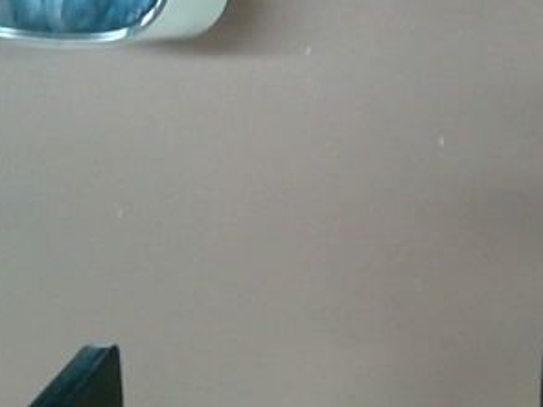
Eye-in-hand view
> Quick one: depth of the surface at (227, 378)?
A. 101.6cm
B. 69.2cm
B
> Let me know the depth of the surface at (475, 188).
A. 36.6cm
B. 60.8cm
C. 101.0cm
B
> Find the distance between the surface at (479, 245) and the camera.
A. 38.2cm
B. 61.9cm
B
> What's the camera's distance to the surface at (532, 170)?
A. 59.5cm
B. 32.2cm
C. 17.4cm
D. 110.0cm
A
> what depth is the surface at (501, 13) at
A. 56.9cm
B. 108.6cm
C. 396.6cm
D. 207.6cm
A
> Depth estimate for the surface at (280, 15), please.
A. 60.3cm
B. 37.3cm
A
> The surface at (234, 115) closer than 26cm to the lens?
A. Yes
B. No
B
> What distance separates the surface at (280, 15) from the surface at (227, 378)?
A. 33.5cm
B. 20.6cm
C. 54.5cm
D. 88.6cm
A
